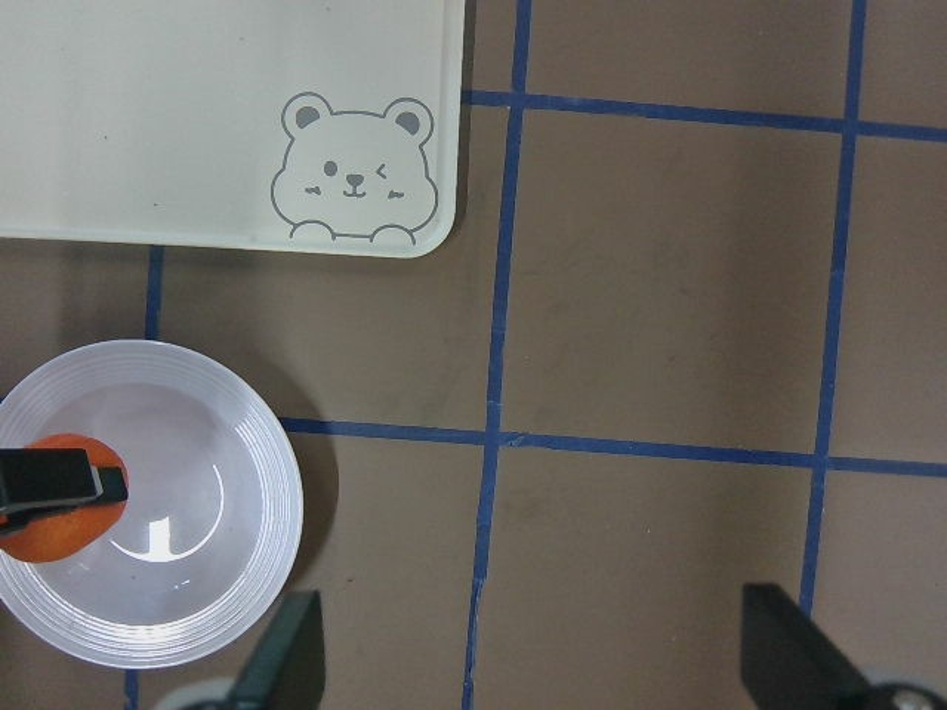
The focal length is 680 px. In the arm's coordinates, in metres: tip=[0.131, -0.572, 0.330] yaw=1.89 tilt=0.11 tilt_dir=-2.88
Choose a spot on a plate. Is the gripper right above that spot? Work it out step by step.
Plate: pixel (193, 565)
Going straight down, the gripper lands at: (493, 444)
Gap right in the image ≈ -0.215 m
Gap up in the image ≈ -0.083 m
Image right, in the arm's axes = (cos(yaw), sin(yaw)) = (cos(1.89), sin(1.89)) = (-0.314, 0.949)
Image up, in the arm's axes = (-sin(yaw), cos(yaw)) = (-0.949, -0.314)
Move = gap right * image right + gap up * image up = -0.215 * (-0.314, 0.949) + (-0.083) * (-0.949, -0.314) = (0.146, -0.178) m
Goal = tip + move = (0.131, -0.572) + (0.146, -0.178) = (0.277, -0.750) m
Length of the move = sqrt(0.146^2 + (-0.178)^2) = 0.230 m
Lined up (within 0.02 m)? 0.230 >= 0.02, so no
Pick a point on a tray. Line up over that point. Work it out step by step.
Tray: pixel (241, 124)
Going straight down, the gripper lands at: (493, 444)
Gap right in the image ≈ -0.174 m
Gap up in the image ≈ 0.227 m
Image right, in the arm's axes = (cos(yaw), sin(yaw)) = (cos(1.89), sin(1.89)) = (-0.314, 0.949)
Image up, in the arm's axes = (-sin(yaw), cos(yaw)) = (-0.949, -0.314)
Move = gap right * image right + gap up * image up = -0.174 * (-0.314, 0.949) + 0.227 * (-0.949, -0.314) = (-0.161, -0.236) m
Goal = tip + move = (0.131, -0.572) + (-0.161, -0.236) = (-0.030, -0.808) m
Length of the move = sqrt((-0.161)^2 + (-0.236)^2) = 0.286 m
Already lined up (within 0.02 m)? 0.286 >= 0.02, so no
